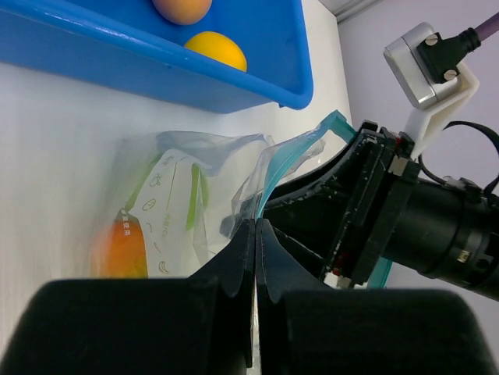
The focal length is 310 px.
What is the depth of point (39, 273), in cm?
24.7
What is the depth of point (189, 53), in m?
0.24
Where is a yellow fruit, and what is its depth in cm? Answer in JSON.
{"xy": [212, 44], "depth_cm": 33.6}
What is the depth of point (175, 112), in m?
0.37
